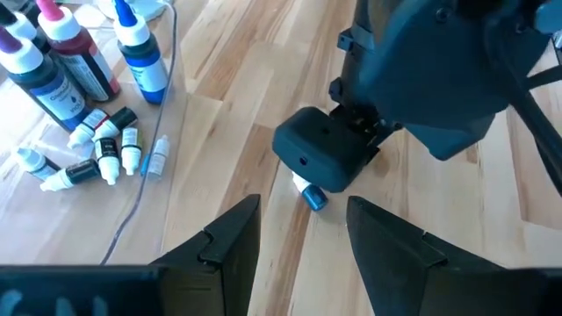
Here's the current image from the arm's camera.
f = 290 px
1. Please report the left/right offset of the bottle at 71,40 from the gripper. Report lengths in meters. Tell me briefly.
Roughly 0.204 m to the left for the bottle at 71,40.
